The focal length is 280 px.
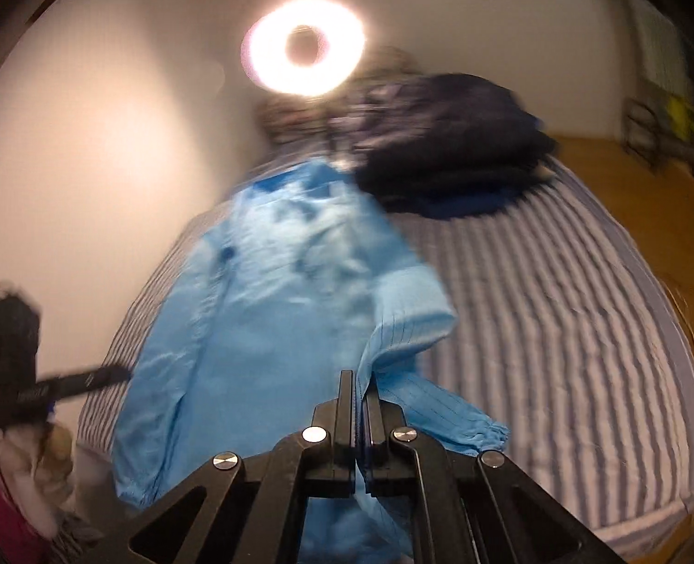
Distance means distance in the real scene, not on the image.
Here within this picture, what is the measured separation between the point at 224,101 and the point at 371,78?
620 millimetres

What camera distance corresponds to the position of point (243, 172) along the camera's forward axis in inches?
43.15

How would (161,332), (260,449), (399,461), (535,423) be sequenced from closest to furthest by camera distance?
(399,461) → (535,423) → (260,449) → (161,332)

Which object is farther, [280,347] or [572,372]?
[280,347]

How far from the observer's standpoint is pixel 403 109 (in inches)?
13.63

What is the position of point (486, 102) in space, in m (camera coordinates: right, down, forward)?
(0.189, -0.248, 0.301)

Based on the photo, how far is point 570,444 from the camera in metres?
0.14

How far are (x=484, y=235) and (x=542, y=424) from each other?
23.3cm

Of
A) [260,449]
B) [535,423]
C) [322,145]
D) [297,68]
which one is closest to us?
[535,423]

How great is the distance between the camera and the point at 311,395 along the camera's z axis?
25.3 centimetres

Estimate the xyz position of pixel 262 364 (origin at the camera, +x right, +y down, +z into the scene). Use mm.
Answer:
(-95, 91, 302)

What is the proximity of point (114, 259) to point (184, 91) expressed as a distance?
25.01 inches

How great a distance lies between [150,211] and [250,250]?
464mm

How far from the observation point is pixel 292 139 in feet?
3.99

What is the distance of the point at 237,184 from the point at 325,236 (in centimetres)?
80.2

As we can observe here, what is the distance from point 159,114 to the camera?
25.41 inches

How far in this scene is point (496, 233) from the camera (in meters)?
0.32

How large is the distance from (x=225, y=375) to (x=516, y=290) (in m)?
0.34

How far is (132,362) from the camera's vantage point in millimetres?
397

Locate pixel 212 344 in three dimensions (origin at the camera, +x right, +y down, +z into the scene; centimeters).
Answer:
(-18.1, 8.3, 35.0)

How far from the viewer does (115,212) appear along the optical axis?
54.9 cm

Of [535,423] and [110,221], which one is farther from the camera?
[110,221]

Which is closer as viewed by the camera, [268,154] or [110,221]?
[110,221]
